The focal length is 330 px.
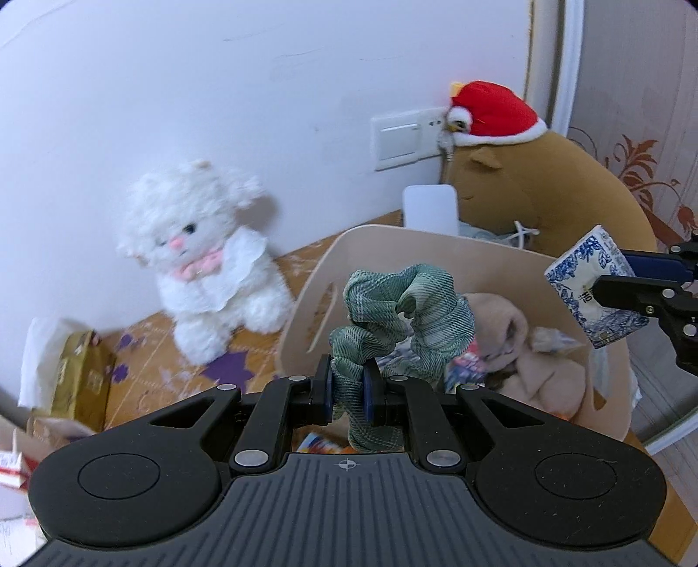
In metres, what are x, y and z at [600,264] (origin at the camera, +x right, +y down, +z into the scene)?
(0.140, -0.010, 0.140)

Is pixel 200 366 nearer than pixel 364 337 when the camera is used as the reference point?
No

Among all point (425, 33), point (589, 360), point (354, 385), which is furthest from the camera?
point (425, 33)

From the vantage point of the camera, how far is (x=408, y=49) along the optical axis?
0.354m

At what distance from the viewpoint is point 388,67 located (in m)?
0.362

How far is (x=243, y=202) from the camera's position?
320 millimetres

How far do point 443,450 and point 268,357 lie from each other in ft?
1.080

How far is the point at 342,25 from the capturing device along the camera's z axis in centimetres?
29.4

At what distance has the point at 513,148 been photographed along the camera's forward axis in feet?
1.309

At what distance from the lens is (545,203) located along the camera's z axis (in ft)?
1.317

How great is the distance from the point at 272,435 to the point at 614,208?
54.0 cm

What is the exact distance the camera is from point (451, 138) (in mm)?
474

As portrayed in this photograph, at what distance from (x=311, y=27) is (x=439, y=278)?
13.08 inches

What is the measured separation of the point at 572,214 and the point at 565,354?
252 mm

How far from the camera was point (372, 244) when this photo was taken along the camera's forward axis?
0.334 metres

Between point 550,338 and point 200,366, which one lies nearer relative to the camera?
point 550,338

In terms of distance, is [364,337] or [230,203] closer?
[364,337]

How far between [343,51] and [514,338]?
1.210 feet

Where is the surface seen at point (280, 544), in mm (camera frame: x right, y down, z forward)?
(-10, 41, 38)

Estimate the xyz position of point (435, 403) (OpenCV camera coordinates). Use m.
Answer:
(0.024, 0.033, 0.082)

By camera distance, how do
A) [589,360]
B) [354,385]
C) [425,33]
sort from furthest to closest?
[425,33], [589,360], [354,385]

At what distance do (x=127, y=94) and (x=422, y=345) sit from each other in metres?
0.341

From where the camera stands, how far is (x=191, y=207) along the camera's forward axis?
0.269 m
